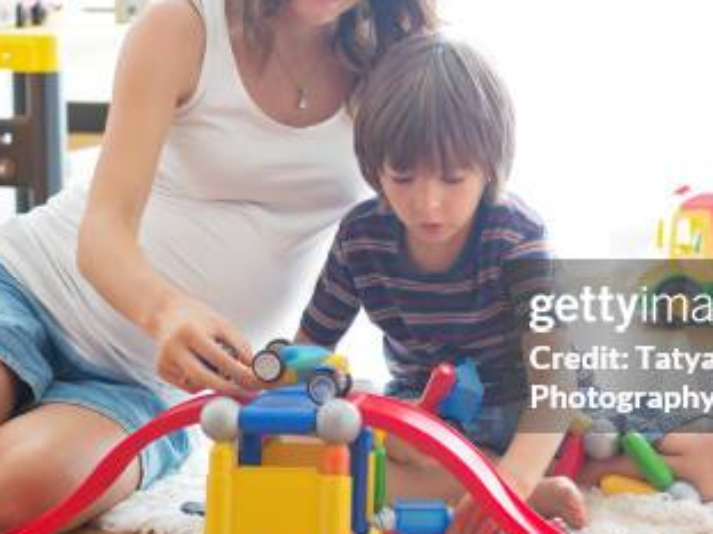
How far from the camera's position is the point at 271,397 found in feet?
5.45

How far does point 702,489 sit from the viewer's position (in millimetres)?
2025

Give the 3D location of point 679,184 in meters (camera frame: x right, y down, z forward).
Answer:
(0.59, -0.15, 3.52)

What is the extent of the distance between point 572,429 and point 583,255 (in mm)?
1477

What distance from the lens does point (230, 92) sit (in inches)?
77.9

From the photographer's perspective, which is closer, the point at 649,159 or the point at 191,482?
the point at 191,482

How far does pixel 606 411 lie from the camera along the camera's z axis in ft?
6.81

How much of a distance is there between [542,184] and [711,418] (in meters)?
1.37

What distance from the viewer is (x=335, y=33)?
2012mm

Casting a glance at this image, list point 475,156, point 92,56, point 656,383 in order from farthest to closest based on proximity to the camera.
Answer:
point 92,56 → point 656,383 → point 475,156

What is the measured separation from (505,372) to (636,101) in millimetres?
1667

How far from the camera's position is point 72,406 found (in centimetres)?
194

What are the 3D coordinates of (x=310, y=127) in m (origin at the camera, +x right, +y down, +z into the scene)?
(-0.05, -0.15, 2.00)

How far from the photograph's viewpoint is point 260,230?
6.63 feet

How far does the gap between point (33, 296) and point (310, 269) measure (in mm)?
299

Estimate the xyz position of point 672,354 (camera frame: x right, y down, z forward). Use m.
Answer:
(0.49, 0.14, 2.99)

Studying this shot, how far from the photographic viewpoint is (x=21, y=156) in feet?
9.48

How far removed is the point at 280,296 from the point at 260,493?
44cm

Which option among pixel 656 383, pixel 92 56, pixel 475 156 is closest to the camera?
pixel 475 156

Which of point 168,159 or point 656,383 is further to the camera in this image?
point 656,383

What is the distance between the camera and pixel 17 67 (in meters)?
2.86

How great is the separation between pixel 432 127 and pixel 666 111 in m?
1.80

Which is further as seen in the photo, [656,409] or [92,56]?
[92,56]
